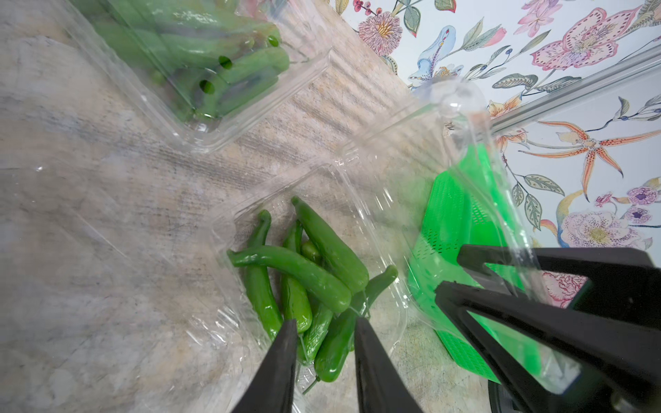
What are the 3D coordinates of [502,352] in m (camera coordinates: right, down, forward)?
(0.089, 0.072, 0.118)

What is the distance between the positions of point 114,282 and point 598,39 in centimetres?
83.5

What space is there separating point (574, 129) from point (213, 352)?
860 millimetres

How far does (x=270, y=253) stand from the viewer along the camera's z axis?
0.533ft

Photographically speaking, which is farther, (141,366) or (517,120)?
(517,120)

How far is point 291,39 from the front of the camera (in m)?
0.30

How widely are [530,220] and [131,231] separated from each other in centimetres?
80.6

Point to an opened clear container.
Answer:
(375, 221)

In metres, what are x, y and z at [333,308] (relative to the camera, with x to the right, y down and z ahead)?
(0.004, 0.064, 0.147)

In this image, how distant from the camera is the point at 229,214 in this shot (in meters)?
0.19

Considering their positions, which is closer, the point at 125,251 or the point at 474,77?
the point at 125,251

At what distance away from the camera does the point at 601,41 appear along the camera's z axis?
476 millimetres

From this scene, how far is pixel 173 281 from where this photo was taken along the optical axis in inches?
5.97

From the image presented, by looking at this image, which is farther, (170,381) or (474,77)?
(474,77)

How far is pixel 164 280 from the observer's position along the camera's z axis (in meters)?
0.15

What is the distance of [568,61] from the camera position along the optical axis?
51.7cm

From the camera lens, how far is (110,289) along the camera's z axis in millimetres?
131
